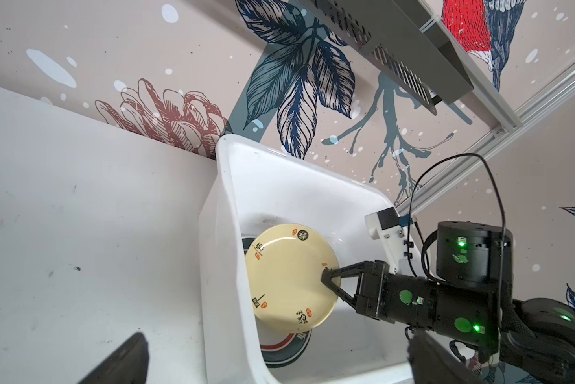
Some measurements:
side-to-side offset of the plastic bin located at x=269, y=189 from fingertips
In cm, please. Count right as positive. -> -0.8
Determine the axial distance between the fingertips and the plastic bin. In cm, please. -> 36.2
